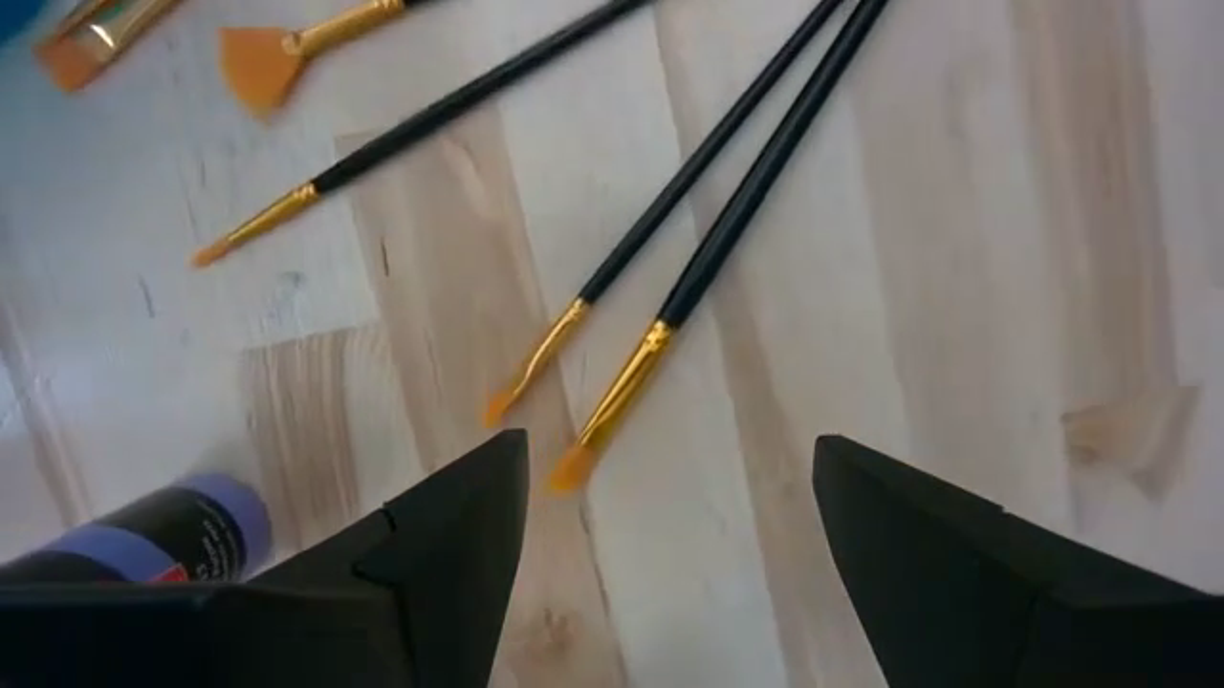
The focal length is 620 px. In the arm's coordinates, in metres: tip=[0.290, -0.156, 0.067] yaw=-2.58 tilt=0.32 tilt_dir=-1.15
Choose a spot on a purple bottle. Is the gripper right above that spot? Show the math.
Purple bottle: pixel (171, 536)
Where the gripper would land: (645, 411)
Gap right in the picture: about -0.111 m
Gap up in the picture: about -0.024 m
Picture right, in the arm's axes = (cos(yaw), sin(yaw)) = (cos(-2.58), sin(-2.58)) = (-0.846, -0.533)
Picture up, in the arm's axes = (-sin(yaw), cos(yaw)) = (0.533, -0.846)
Move = gap right * picture right + gap up * picture up = -0.111 * (-0.846, -0.533) + (-0.024) * (0.533, -0.846) = (0.081, 0.079) m
New position = tip + move = (0.290, -0.156) + (0.081, 0.079) = (0.371, -0.077) m
Length of the move = sqrt(0.081^2 + 0.079^2) = 0.113 m
Lined up (within 0.02 m)? 0.113 >= 0.02, so no
